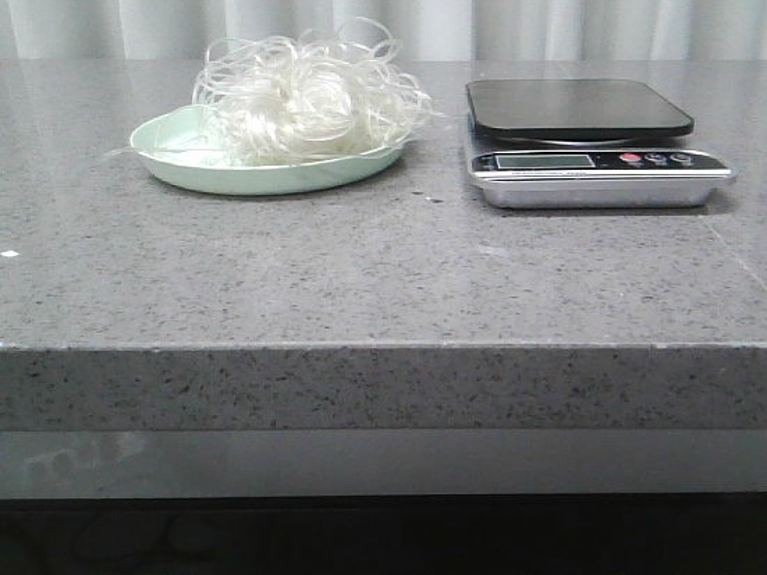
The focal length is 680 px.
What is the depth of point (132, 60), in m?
0.852
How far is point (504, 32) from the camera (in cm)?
91.0
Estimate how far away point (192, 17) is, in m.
0.888
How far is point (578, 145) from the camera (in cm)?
41.3
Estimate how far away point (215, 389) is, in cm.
26.5
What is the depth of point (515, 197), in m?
0.364
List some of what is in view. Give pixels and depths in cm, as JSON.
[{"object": "white vermicelli noodle bundle", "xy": [338, 91], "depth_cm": 39.6}, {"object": "black silver kitchen scale", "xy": [539, 144], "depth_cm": 42.0}]
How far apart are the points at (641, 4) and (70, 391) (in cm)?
81.6
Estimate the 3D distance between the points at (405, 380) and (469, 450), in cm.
5.7
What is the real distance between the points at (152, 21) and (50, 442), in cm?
67.7
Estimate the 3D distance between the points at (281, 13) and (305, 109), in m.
0.549
